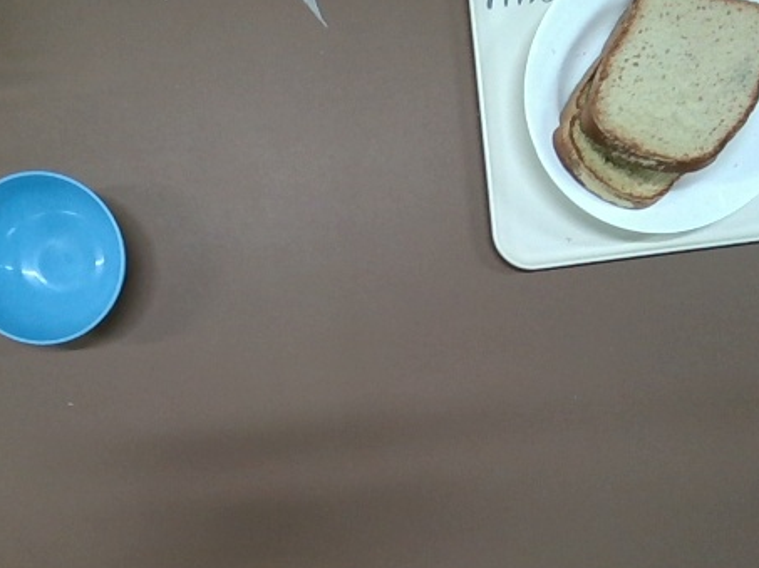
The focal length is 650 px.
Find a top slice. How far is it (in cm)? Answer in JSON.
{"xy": [687, 56], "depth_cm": 47.5}
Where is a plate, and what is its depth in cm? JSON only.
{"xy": [580, 19], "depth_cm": 53.3}
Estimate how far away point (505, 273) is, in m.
0.552
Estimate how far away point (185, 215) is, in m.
0.551
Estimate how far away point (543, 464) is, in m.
0.565
